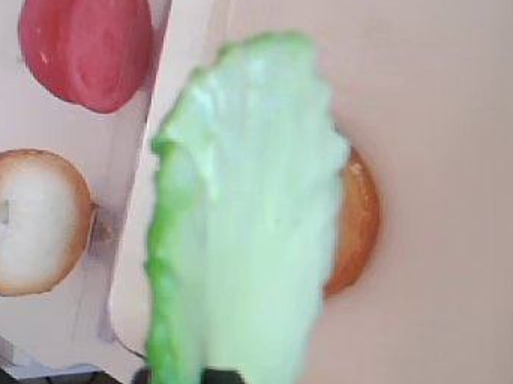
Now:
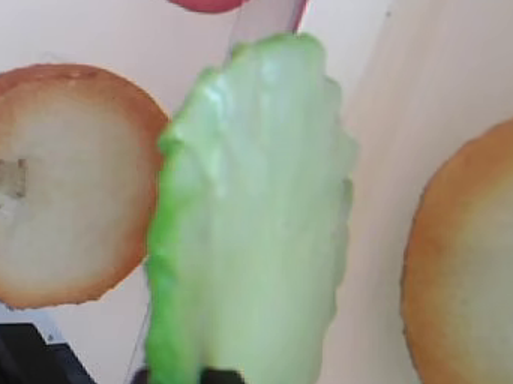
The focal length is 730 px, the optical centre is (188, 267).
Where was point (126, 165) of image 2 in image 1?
[62, 204]
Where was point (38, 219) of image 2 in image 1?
[16, 237]
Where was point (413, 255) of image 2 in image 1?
hidden
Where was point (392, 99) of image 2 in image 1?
hidden
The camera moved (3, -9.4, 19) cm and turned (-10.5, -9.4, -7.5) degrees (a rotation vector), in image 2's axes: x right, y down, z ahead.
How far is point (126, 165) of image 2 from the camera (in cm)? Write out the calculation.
Same point in image 1: (62, 204)
Lens distortion: small
With the camera's turn undone = (62, 204) rotated by (10.5, 9.4, 7.5) degrees = (199, 59)
Shift in y = 59 - 165 = -106 px
Pixels from centre = 59 - 267 = -208 px
Depth = (focal length · move down - pixels from centre · move ahead) / shift = (730 · (-9.4) - (-208) · 19) / (-106) = (-6862 - (-3952)) / (-106) = -2910 / (-106) = 27.5 cm
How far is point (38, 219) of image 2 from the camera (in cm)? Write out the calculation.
Same point in image 1: (16, 237)
Lens distortion: small
With the camera's turn undone = (16, 237) rotated by (10.5, 9.4, 7.5) degrees = (150, 88)
Shift in y = 88 - 219 = -131 px
Pixels from centre = 88 - 267 = -179 px
Depth = (focal length · move down - pixels from centre · move ahead) / shift = (730 · (-9.4) - (-179) · 19) / (-131) = (-6862 - (-3401)) / (-131) = -3461 / (-131) = 26.4 cm
